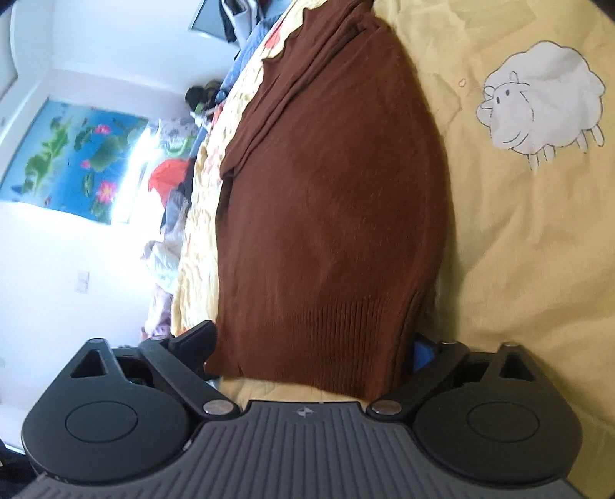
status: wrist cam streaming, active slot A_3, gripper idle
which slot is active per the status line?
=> The active slot is A_3.
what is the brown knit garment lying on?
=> the yellow bed sheet
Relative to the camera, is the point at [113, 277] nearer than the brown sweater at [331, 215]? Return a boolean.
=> false
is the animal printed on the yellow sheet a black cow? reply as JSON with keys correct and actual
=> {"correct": false, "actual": "white sheep"}
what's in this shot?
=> A brown knit garment is laid out on a bed with a yellow sheet, with the gripper's dark jaws at the bottom edge and a colorful picture on the white wall.
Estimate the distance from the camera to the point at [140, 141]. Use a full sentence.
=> The camera is separated from the point at [140, 141] by 233.8 centimeters.
